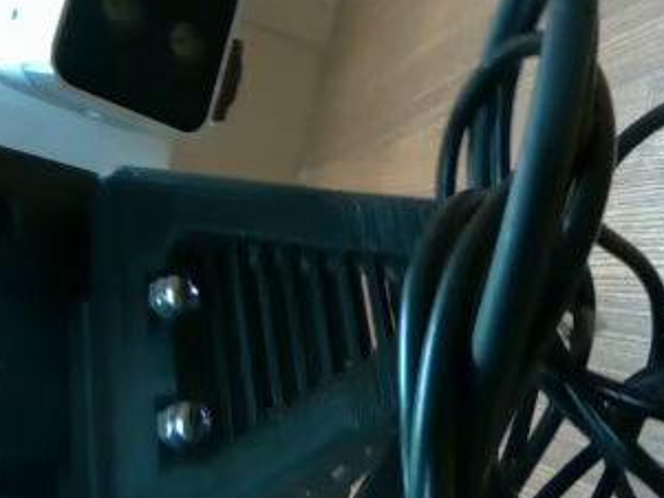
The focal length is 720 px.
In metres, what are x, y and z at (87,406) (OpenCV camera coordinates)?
(-0.038, 0.025, 0.121)

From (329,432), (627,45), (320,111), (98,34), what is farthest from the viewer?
(320,111)

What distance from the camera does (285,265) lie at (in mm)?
120

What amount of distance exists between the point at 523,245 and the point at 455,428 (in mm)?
20

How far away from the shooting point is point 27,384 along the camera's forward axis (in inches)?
4.74

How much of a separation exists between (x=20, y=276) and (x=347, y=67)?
705mm

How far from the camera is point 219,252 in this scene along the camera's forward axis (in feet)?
0.394

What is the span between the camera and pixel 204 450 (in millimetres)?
112

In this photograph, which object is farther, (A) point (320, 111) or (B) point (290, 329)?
(A) point (320, 111)

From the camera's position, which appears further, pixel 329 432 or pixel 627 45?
pixel 627 45

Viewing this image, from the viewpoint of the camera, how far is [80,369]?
0.123m

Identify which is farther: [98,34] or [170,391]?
[98,34]

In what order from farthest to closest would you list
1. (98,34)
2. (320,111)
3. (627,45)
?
(320,111) → (627,45) → (98,34)

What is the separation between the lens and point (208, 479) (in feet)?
0.363

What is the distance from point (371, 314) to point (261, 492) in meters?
0.031

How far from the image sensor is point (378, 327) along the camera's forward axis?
0.373 feet

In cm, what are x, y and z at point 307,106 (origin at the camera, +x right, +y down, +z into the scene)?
(-2.7, -17.6, 88.9)

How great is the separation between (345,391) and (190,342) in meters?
0.025

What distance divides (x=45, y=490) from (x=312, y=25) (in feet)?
2.697

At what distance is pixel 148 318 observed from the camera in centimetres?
11.8

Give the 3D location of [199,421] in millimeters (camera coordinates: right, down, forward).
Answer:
(-19, 26, 112)

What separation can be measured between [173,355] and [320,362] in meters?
0.022

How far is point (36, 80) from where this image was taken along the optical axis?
0.148 m
